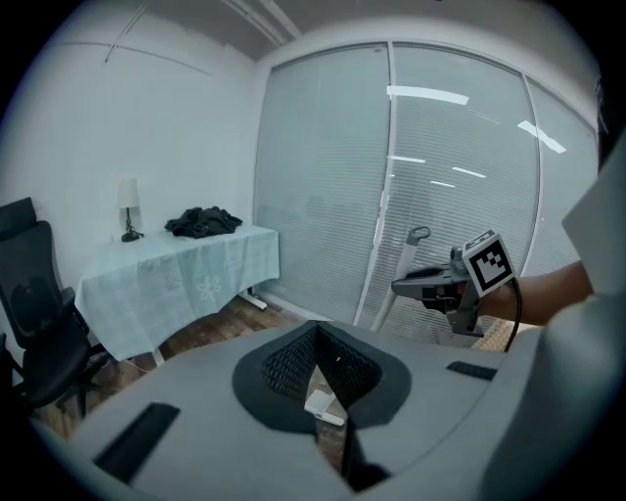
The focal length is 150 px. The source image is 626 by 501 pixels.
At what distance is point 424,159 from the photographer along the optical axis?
660 millimetres

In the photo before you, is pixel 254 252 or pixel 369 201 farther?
pixel 254 252

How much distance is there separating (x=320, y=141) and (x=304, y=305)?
52.42 inches

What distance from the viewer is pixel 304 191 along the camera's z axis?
40.62 inches

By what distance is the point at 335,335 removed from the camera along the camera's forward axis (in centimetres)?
8.7

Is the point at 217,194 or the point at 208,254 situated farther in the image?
the point at 217,194

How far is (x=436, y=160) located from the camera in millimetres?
631

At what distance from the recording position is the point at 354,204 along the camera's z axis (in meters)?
0.908

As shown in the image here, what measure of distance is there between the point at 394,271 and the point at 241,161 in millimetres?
1591

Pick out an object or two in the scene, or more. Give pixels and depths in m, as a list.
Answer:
- handle (401, 268): 0.235 m

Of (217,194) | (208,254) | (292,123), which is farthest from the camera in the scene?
(217,194)

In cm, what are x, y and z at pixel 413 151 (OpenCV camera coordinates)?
(57.5, -56.8, 67.7)

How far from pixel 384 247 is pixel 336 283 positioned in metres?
0.440

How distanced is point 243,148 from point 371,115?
1.130 meters

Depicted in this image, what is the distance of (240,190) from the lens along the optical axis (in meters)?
1.276

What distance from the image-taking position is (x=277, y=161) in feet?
3.508

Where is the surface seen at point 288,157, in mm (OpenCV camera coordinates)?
(-205, -702, 1022)

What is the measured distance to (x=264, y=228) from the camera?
1.214 metres
